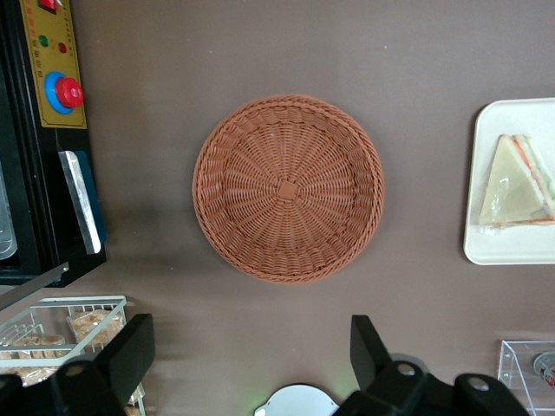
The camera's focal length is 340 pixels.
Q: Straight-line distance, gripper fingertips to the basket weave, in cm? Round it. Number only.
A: 40
